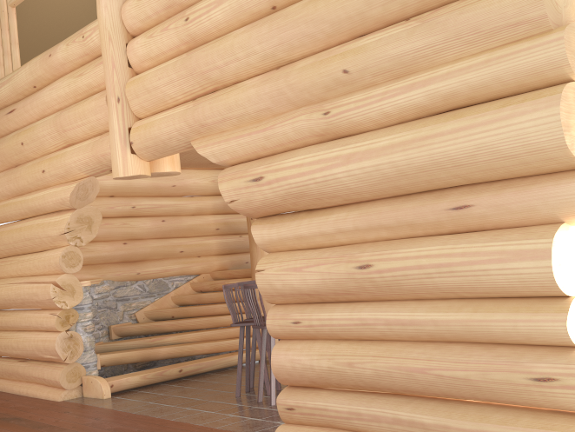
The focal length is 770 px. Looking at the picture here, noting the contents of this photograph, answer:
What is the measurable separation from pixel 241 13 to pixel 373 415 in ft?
12.1

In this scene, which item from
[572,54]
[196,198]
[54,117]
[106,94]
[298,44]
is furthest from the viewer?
[196,198]

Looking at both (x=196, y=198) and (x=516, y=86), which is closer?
(x=516, y=86)

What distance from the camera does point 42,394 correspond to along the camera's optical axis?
10.4 meters

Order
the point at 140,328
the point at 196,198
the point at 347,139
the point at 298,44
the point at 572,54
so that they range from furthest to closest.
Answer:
the point at 196,198, the point at 140,328, the point at 298,44, the point at 347,139, the point at 572,54

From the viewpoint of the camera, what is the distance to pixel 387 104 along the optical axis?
5.54 meters

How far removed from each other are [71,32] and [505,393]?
10371 mm

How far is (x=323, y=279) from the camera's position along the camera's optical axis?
603 cm

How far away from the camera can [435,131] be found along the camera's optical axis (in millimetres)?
5125

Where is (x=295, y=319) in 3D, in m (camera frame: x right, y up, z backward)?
(0.07, -0.86, -6.37)

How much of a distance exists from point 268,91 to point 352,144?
43.0 inches

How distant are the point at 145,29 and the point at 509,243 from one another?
5.09 metres

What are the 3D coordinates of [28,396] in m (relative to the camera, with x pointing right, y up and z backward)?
(-3.54, -2.48, -10.71)

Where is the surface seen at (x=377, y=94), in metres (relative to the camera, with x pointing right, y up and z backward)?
(0.66, 0.89, -5.63)

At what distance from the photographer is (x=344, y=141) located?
5913mm

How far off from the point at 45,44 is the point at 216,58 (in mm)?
6724

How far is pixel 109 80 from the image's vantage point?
8.49 metres

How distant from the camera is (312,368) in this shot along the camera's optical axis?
6173 mm

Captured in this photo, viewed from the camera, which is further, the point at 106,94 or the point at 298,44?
the point at 106,94

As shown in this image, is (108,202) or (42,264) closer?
(42,264)

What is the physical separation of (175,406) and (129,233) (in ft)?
13.3

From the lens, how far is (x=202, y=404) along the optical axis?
8738 mm

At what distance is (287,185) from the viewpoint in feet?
20.7
